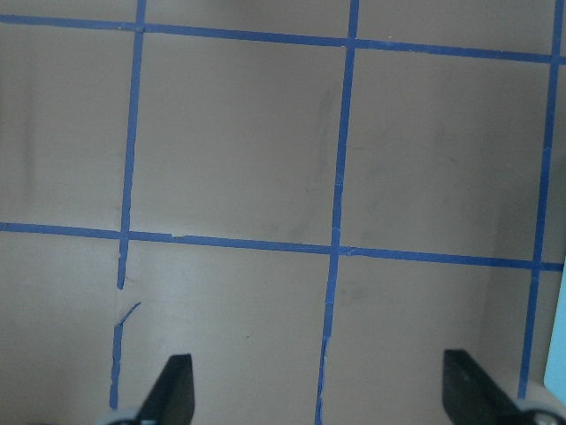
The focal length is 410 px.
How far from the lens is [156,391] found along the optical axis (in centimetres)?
11.8

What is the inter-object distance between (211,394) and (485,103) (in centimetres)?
47.0

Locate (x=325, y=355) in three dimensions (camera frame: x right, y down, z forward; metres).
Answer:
(0.045, 0.173, 0.486)

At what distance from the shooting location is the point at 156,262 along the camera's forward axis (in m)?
0.479

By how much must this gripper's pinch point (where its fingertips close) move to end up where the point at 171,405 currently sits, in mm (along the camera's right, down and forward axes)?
(-44, -4, -43)

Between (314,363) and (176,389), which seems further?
(314,363)

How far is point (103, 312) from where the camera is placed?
1.580 ft

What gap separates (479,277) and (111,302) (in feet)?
1.428

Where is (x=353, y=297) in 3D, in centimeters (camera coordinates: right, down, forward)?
(7.7, 10.4, 48.3)

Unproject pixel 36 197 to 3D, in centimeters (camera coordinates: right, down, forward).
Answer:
(-29.3, -1.4, 47.5)

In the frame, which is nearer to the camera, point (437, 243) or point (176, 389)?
point (176, 389)

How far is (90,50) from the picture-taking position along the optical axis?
46.8cm

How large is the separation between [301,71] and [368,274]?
0.818ft

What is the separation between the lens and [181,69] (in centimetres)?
47.0

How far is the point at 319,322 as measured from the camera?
484 mm

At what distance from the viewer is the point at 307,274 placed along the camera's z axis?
1.579 ft

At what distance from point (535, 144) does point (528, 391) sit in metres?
0.296

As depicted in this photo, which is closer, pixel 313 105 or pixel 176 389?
pixel 176 389

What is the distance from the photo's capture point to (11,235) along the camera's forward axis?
18.77 inches

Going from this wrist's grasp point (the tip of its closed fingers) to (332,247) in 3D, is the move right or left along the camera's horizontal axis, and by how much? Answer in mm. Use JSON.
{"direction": "right", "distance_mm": 42}

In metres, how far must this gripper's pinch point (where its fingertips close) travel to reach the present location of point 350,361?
0.354

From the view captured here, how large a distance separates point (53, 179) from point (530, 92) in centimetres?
56.3

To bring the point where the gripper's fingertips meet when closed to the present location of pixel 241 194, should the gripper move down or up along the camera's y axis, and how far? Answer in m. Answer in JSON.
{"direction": "up", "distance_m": 0.078}

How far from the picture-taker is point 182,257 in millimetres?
479

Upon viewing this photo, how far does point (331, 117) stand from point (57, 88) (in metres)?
0.317
